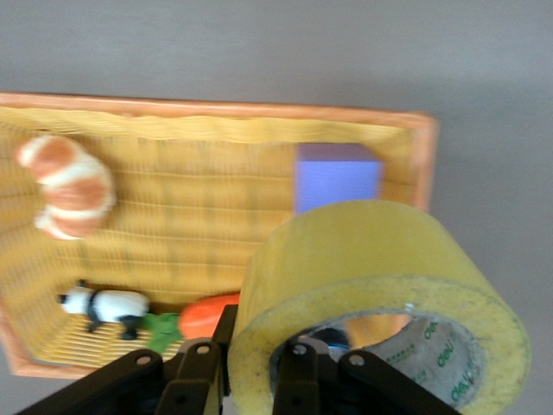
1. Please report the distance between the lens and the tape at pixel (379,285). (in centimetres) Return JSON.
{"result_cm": 10.5}
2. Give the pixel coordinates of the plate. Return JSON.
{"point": null}
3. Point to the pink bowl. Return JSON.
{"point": null}
